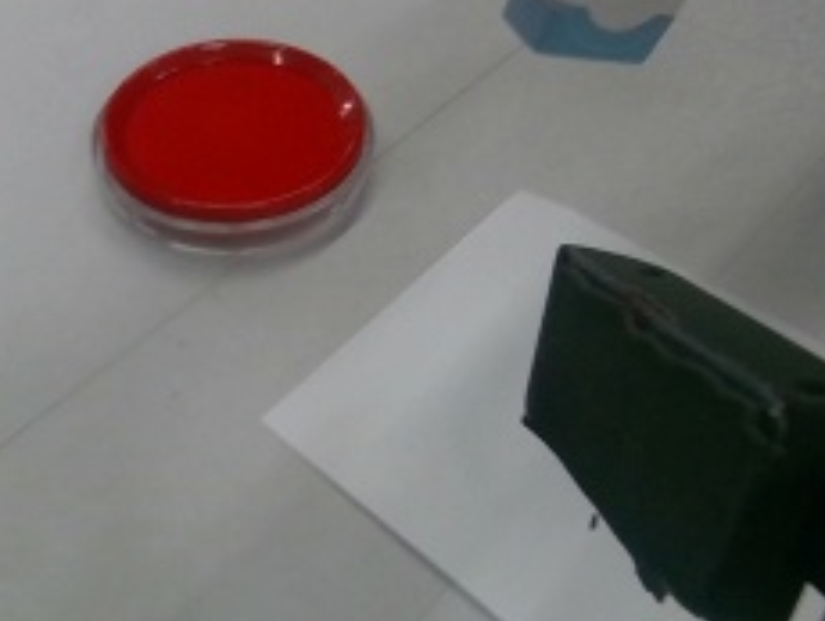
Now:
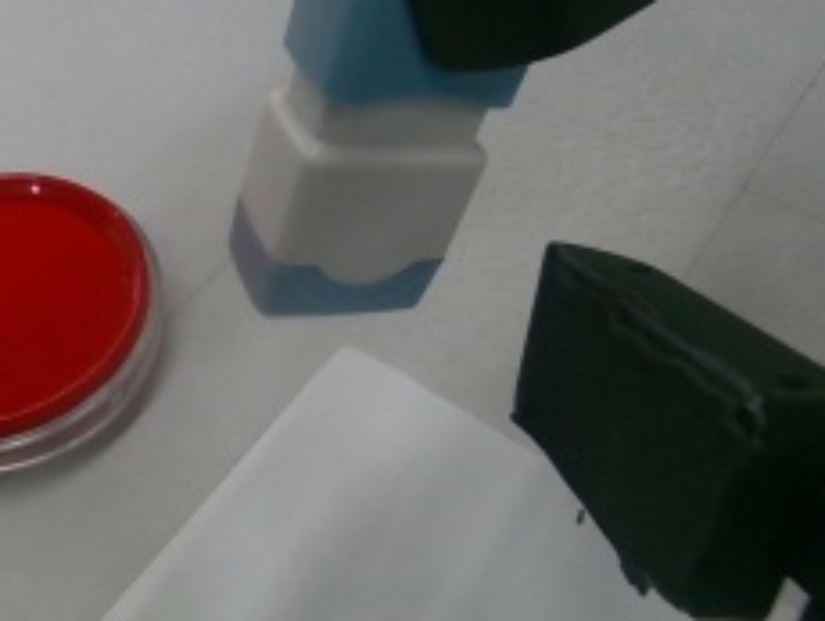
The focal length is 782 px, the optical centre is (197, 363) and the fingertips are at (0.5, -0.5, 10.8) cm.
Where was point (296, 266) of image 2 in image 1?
[570, 6]
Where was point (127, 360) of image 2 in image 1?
[346, 179]
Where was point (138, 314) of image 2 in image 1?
[352, 151]
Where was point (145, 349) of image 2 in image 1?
[355, 179]
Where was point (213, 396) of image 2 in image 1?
[410, 219]
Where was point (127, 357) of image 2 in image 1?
[347, 176]
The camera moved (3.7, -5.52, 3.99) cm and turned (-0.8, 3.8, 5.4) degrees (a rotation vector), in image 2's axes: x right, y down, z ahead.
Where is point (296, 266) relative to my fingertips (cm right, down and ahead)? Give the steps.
In image 1: (570, 6)
Lens distortion: small
With the camera's turn undone = (570, 6) rotated by (0.8, -3.8, -5.4) degrees = (476, -28)
Parallax in y = -28 - 266 = -294 px
Pixels from centre = -28 - 363 = -391 px
Depth = (focal length * move down - pixels from centre * move ahead) / parallax = (782 * (-5.52) - (-391) * 3.99) / (-294) = (-4316.64 - (-1560.09)) / (-294) = -2756.55 / (-294) = 9.4 cm
Right of the camera = (x - centre x) * depth / focal length = (296 - 197) * 9.4 / 782 = 1.2 cm
Down from the camera = (y - centre y) * depth / focal length = (266 - 363) * 9.4 / 782 = -1.2 cm
From the fingertips = (right, down, depth) - fingertips = (1.2, -1.2, 9.4) - (0.5, -0.5, 10.8) = (0.7, -0.7, -1.4) cm
Between the fingers? maybe
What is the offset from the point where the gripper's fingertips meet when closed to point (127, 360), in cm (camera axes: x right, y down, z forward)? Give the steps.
In image 1: (346, 179)
Lens distortion: small
With the camera's turn undone = (346, 179) rotated by (0.8, -3.8, -5.4) degrees = (275, 159)
Parallax in y = 159 - 360 = -201 px
Pixels from centre = 159 - 363 = -204 px
Depth = (focal length * move down - pixels from centre * move ahead) / parallax = (782 * (-5.52) - (-204) * 3.99) / (-201) = (-4316.64 - (-813.96)) / (-201) = -3502.68 / (-201) = 17.4 cm
Right of the camera = (x - centre x) * depth / focal length = (127 - 197) * 17.4 / 782 = -1.6 cm
Down from the camera = (y - centre y) * depth / focal length = (360 - 363) * 17.4 / 782 = -0.1 cm
From the fingertips = (right, down, depth) - fingertips = (-1.6, -0.1, 17.4) - (0.5, -0.5, 10.8) = (-2.1, 0.4, 6.6) cm
Between the fingers? no
